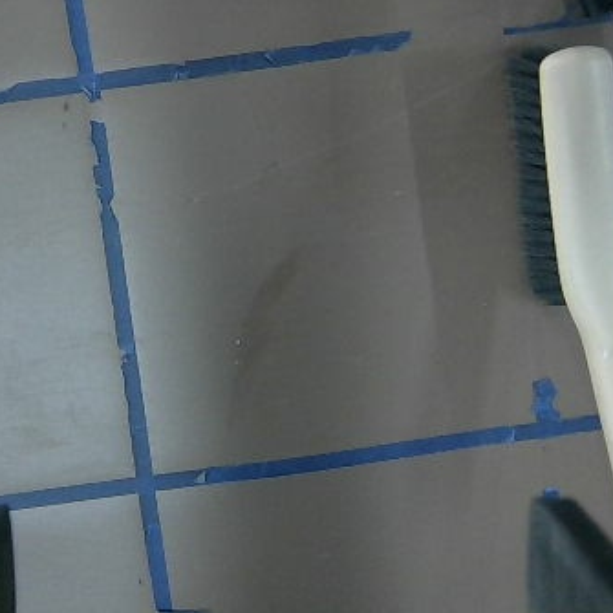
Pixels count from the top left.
[request] State the distance between the gripper fingertips and the brush seen at column 562, row 90. Give it in inches.
[reply] 13.7 in
